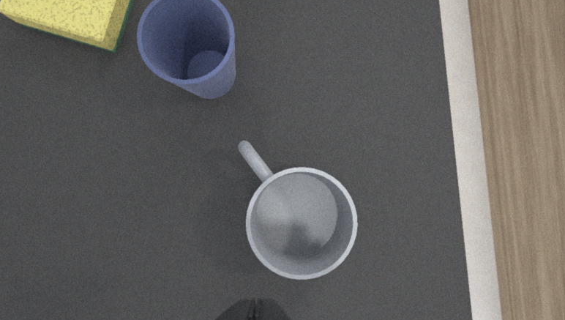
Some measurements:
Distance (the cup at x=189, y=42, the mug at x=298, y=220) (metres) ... 0.177
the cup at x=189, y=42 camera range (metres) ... 0.333
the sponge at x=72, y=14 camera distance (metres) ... 0.330
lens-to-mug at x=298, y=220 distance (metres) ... 0.349
